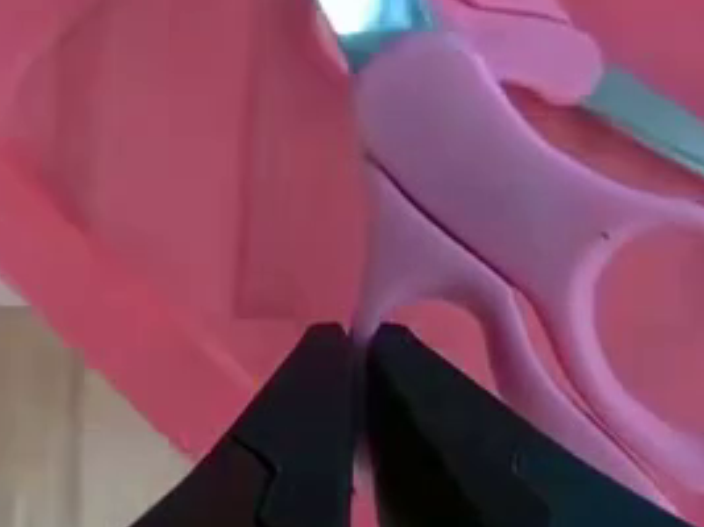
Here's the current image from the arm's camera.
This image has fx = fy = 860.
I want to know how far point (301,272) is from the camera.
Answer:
~20.1 cm.
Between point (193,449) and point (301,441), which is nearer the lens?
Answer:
Point (301,441).
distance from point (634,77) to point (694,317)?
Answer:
~6.0 cm.
